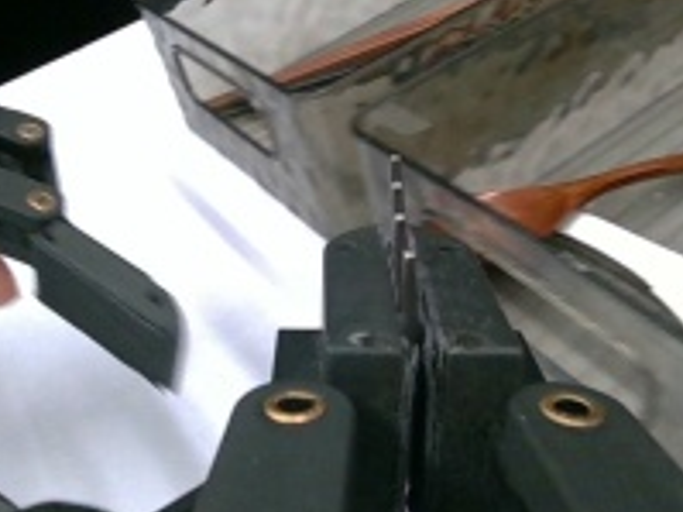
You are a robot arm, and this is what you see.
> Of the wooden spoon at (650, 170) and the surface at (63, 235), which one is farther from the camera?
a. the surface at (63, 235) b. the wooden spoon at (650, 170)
b.
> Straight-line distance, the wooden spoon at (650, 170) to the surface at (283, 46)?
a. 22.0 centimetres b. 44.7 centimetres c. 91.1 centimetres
a.
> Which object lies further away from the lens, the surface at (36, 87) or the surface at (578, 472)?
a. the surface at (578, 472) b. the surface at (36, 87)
b.
